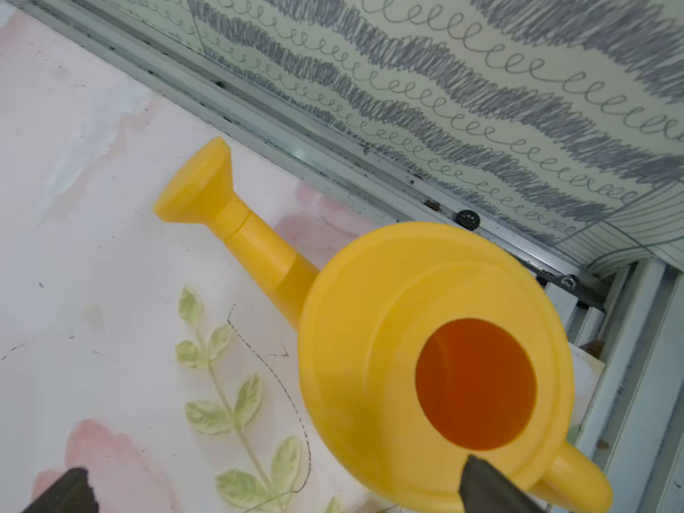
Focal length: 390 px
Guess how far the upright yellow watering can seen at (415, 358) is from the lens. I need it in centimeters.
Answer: 14.9 cm
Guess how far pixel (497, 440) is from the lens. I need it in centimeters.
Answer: 14.9 cm
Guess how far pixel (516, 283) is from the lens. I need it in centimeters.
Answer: 16.0 cm
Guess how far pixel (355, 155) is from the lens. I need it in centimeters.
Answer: 35.4 cm
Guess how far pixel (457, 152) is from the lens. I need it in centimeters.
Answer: 31.0 cm
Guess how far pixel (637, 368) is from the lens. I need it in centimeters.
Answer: 27.7 cm
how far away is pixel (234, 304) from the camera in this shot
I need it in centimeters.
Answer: 26.1 cm
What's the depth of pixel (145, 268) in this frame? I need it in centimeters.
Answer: 26.1 cm
